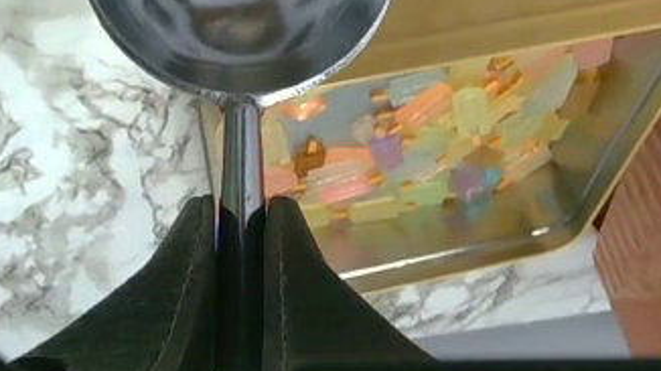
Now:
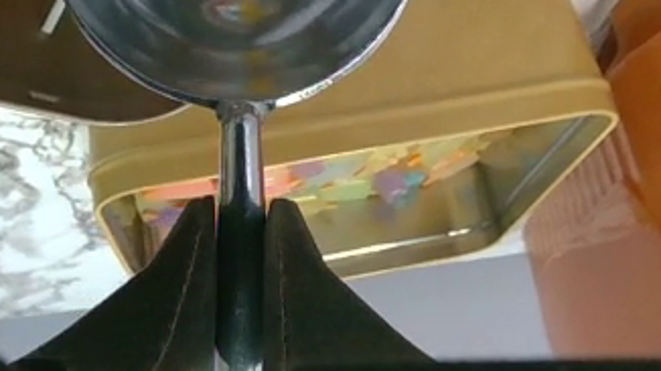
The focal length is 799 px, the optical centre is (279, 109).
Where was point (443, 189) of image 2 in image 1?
[518, 190]
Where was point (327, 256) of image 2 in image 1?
[410, 256]
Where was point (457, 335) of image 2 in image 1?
out of view
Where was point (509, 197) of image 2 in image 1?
[591, 180]
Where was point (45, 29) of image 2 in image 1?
out of view
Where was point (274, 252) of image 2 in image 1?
on the gripper
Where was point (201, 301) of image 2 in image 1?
on the gripper
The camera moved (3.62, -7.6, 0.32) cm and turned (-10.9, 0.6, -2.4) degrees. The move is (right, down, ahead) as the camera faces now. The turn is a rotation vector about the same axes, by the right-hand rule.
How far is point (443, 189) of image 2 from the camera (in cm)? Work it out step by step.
Same point in image 1: (518, 190)
Lens distortion: small
Corrected for the turn = (518, 190) rotated by (10.9, -0.6, 2.4) degrees = (508, 47)
Disparity in y = 47 − 189 = -142 px
Pixels from centre = 47 − 109 = -62 px
Depth = (focal length × move down − pixels from centre × move ahead) / disparity = (799 × (-7.6) − (-62) × 0.32) / (-142) = (-6072.4 − (-19.84)) / (-142) = -6052.56 / (-142) = 42.6 cm
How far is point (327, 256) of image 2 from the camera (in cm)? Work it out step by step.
Same point in image 1: (410, 256)
Lens distortion: small
Corrected for the turn = (410, 256) rotated by (10.9, -0.6, 2.4) degrees = (396, 107)
Disparity in y = 107 − 256 = -149 px
Pixels from centre = 107 − 109 = -2 px
Depth = (focal length × move down − pixels from centre × move ahead) / disparity = (799 × (-7.6) − (-2) × 0.32) / (-149) = (-6072.4 − (-0.64)) / (-149) = -6071.76 / (-149) = 40.8 cm
